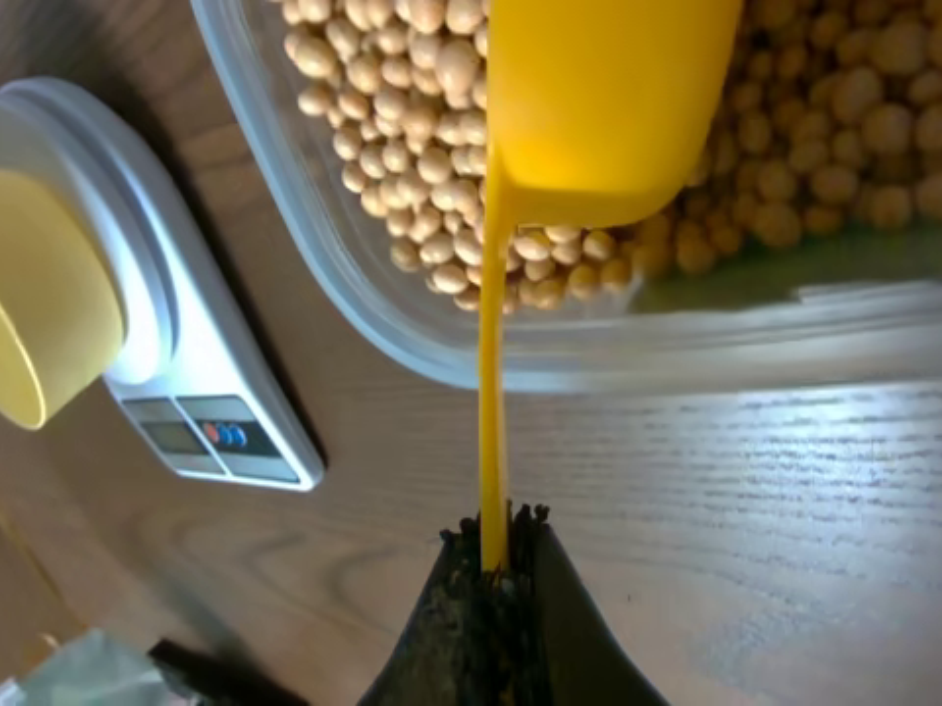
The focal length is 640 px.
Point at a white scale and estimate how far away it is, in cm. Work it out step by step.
Location: (183, 373)
Endpoints: (11, 82), (270, 487)
Span in pixels = √((270 − 11)² + (487 − 82)²) = 481 px
Physical span ≈ 21.6 cm
Depth = focal length × physical span ÷ span in pixels = 640 × 21.6 ÷ 481 = 28.7 cm
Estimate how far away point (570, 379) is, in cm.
11.4
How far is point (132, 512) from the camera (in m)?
0.55
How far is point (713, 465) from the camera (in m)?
0.19
